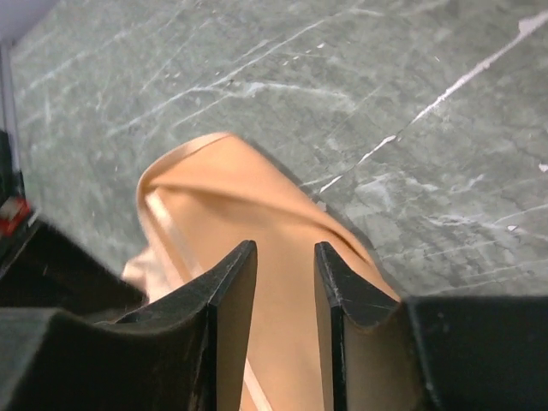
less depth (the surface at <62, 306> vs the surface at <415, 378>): the surface at <415, 378>
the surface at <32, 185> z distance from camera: 40.6 cm
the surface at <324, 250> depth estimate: 13.0 cm
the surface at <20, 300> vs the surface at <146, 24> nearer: the surface at <20, 300>
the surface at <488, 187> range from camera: 18.8 cm
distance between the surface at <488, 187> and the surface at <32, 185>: 42.6 cm
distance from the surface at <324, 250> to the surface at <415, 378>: 9.7 cm
